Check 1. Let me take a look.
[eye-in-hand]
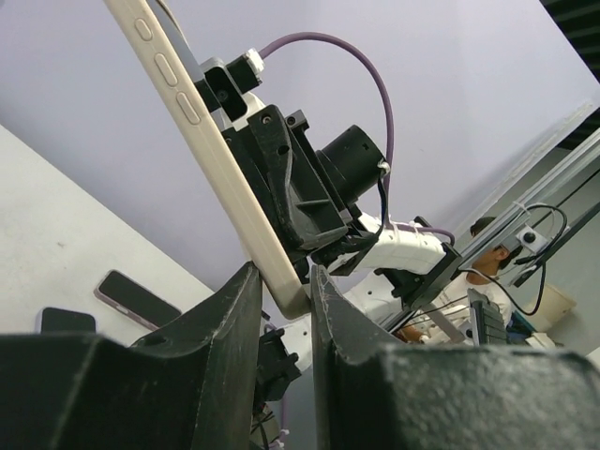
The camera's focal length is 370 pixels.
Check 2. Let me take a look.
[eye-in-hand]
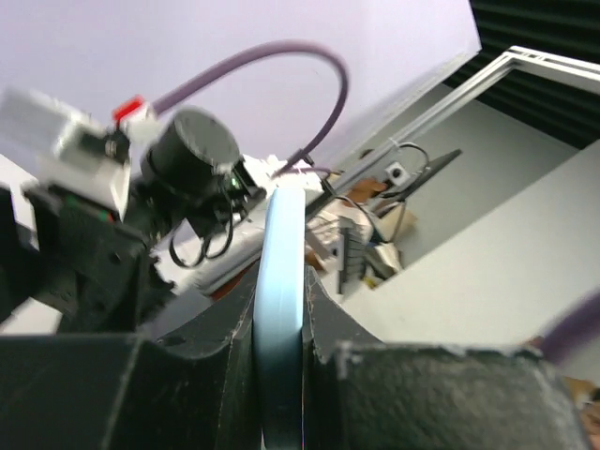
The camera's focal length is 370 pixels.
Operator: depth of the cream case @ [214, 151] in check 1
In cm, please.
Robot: roughly 12.6 centimetres
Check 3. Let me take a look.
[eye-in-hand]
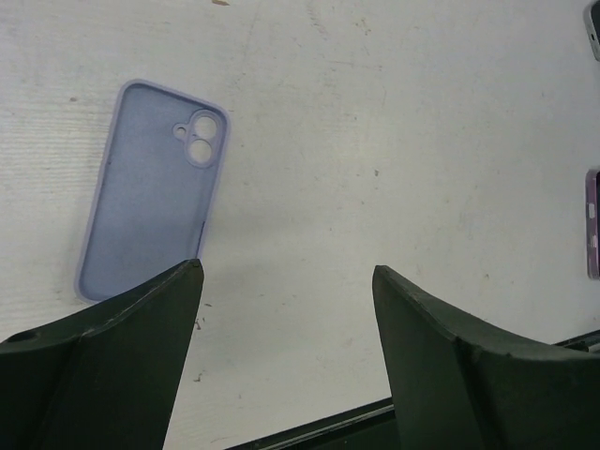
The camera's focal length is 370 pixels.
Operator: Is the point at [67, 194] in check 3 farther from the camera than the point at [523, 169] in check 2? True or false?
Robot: false
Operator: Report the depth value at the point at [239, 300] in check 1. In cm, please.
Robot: roughly 10.2 centimetres
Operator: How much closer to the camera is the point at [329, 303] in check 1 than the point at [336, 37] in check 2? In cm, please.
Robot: 67.5 centimetres
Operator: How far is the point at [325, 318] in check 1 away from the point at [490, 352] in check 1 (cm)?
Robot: roughly 5.9 centimetres
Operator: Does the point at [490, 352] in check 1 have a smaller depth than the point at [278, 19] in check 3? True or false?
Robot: true
